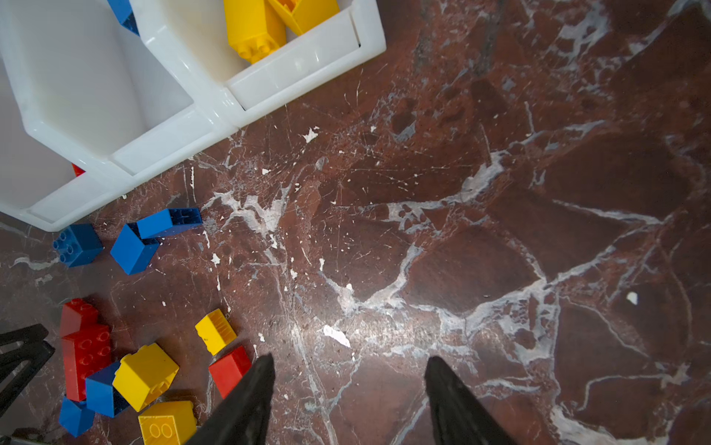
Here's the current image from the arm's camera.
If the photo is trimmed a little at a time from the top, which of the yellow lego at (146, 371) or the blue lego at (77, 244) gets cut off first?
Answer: the blue lego
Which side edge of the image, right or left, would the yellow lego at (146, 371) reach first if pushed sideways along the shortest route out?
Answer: left
